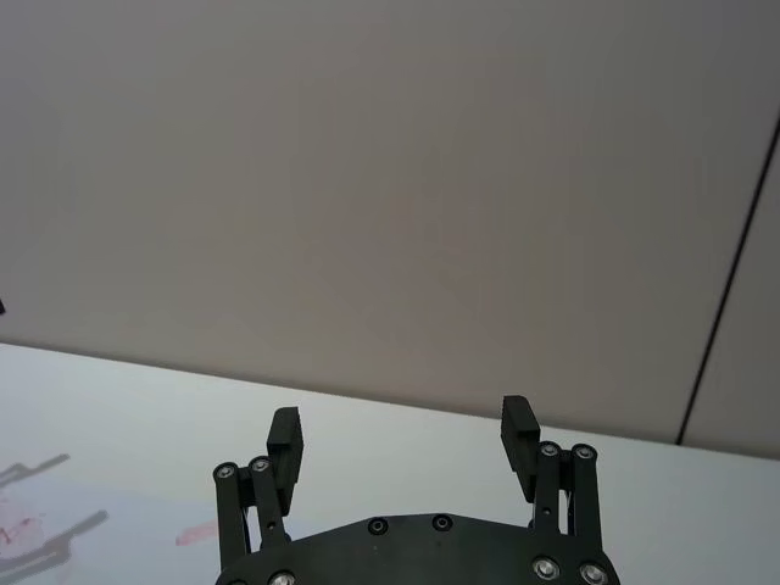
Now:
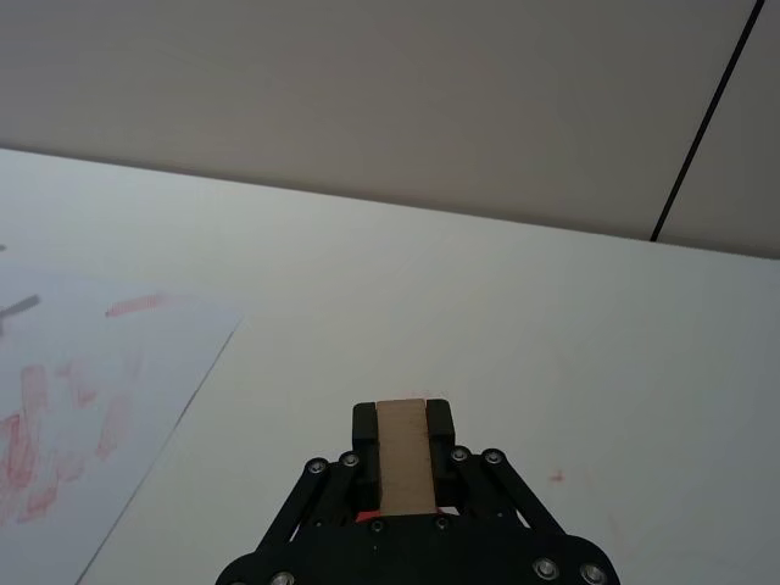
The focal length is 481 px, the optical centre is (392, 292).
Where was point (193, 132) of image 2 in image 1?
[254, 342]
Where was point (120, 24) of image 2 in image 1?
[209, 257]
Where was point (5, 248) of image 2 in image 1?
[68, 457]
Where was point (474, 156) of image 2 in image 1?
[513, 370]
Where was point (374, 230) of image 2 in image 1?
[426, 438]
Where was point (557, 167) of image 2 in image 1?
[587, 380]
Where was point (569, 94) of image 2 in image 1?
[595, 323]
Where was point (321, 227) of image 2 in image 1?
[375, 434]
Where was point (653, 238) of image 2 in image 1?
[678, 442]
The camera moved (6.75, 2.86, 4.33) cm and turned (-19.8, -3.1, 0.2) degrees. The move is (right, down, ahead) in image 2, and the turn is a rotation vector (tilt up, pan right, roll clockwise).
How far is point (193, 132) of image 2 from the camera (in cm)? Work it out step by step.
In image 1: (254, 342)
Lens distortion: small
Corrected for the turn = (254, 342) rotated by (19.8, 3.1, -0.2) degrees = (279, 174)
Disparity in x = 279 - 193 = 86 px
Pixels from centre = 279 - 392 = -113 px
Depth = (focal length × move right - pixels from centre × move ahead) / disparity = (481 × 6.75 - (-113) × 4.33) / 86 = (3246.75 - (-489.29)) / 86 = 3736.04 / 86 = 43.4 cm
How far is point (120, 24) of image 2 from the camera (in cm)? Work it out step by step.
In image 1: (209, 257)
Lens distortion: small
Corrected for the turn = (209, 257) rotated by (19.8, 3.1, -0.2) degrees = (223, 81)
Disparity in x = 223 - 120 = 103 px
Pixels from centre = 223 - 392 = -169 px
Depth = (focal length × move right - pixels from centre × move ahead) / disparity = (481 × 6.75 - (-169) × 4.33) / 103 = (3246.75 - (-731.77)) / 103 = 3978.52 / 103 = 38.6 cm
